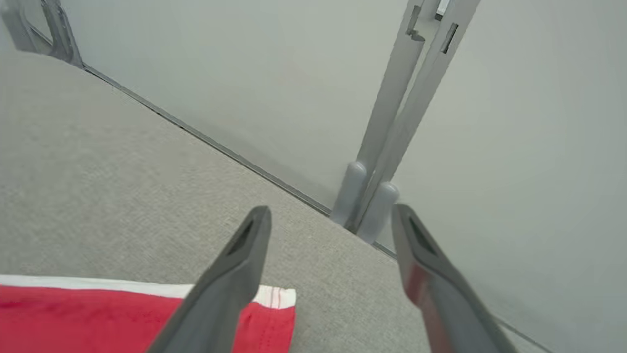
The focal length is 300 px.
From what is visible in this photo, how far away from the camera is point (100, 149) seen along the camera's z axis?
31.8cm

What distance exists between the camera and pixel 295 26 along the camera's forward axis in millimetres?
487

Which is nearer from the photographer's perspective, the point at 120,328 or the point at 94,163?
the point at 120,328

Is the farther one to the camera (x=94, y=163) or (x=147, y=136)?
(x=147, y=136)

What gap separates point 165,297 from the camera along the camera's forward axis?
8.48 inches

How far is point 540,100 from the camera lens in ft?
1.179

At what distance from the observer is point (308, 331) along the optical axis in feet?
0.730

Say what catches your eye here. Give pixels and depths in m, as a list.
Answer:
- garment [46, 337]: 0.182 m

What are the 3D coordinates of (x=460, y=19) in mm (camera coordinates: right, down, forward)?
(176, -188, 364)

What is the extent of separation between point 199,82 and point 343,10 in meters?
0.374

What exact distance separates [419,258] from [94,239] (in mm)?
258

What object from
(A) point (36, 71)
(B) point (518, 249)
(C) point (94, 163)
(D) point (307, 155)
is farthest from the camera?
(D) point (307, 155)

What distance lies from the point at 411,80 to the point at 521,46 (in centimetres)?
13.2

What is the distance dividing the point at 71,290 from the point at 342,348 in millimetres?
195

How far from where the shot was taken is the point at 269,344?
209 mm

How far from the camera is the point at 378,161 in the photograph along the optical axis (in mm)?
526

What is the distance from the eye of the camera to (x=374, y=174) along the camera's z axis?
1.782 feet

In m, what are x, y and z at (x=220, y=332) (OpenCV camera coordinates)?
(-0.021, 0.035, 0.067)
